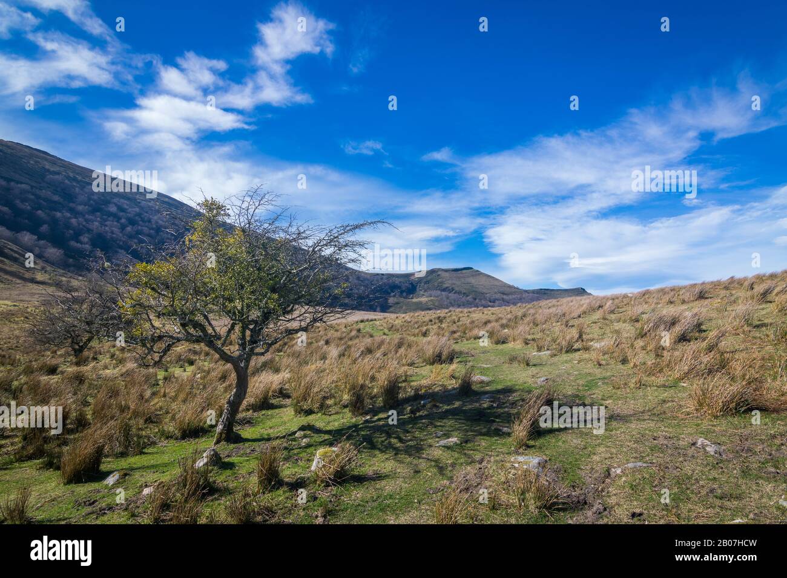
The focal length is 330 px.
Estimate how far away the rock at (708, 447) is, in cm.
398.0
